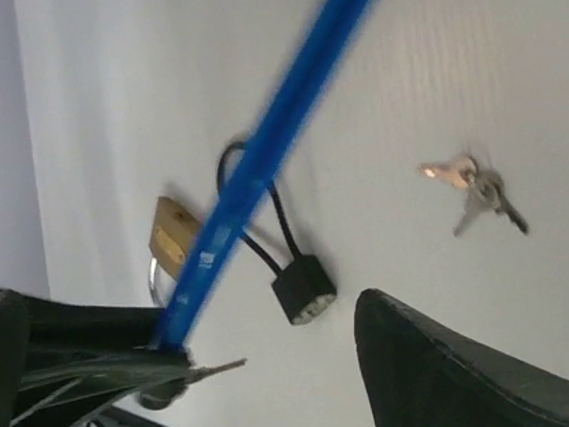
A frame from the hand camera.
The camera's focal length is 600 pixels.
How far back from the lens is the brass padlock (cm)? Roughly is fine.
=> 48 cm.
